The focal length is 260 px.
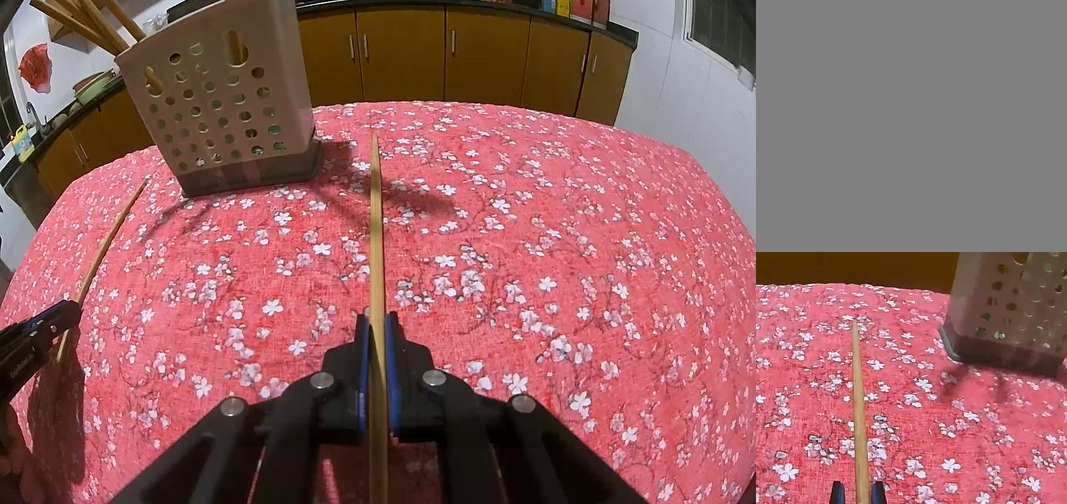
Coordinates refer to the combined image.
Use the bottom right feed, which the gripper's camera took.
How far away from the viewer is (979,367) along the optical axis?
227 mm

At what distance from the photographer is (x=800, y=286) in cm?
29.5

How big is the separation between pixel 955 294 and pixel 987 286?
0.144 feet

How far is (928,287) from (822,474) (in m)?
1.352

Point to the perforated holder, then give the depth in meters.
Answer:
[1029, 291], 0.188 meters

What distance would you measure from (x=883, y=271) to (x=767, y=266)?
577 mm

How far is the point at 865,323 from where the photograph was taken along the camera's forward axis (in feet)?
0.805

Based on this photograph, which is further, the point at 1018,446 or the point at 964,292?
the point at 964,292

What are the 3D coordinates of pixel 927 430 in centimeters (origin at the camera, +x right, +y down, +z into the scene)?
(1.0, 3.2, 16.1)

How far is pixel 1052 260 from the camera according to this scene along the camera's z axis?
0.167 meters

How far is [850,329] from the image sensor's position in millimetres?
232

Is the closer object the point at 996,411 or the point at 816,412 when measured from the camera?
the point at 816,412

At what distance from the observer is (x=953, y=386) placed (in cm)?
19.8

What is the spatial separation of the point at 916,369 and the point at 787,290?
19.6 centimetres

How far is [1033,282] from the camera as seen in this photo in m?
0.181

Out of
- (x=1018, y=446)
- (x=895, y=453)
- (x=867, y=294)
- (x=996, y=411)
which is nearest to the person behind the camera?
(x=895, y=453)

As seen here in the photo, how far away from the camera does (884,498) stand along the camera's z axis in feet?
0.302

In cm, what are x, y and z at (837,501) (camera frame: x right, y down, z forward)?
(-2.6, 4.5, 8.7)
